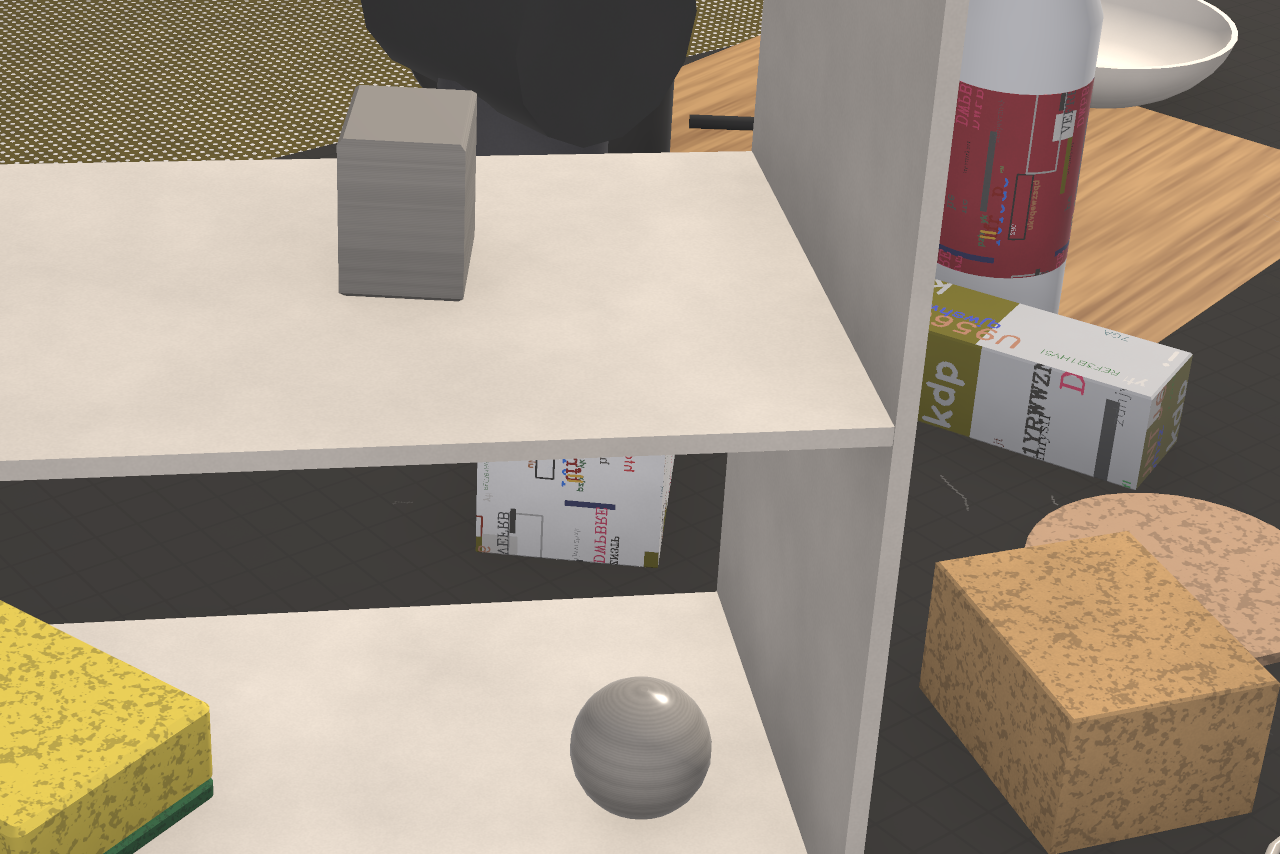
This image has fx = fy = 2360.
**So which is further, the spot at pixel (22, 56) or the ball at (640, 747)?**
The spot at pixel (22, 56).

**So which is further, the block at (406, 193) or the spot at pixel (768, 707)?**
The spot at pixel (768, 707).

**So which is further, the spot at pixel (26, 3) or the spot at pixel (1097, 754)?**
The spot at pixel (26, 3).

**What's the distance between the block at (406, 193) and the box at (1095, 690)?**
0.239 meters.

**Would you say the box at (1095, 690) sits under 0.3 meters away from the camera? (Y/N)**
N.

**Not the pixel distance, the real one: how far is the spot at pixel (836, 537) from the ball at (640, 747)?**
0.084 meters.

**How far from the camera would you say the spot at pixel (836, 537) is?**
0.612 meters.

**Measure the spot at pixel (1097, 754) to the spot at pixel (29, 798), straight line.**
0.288 meters.

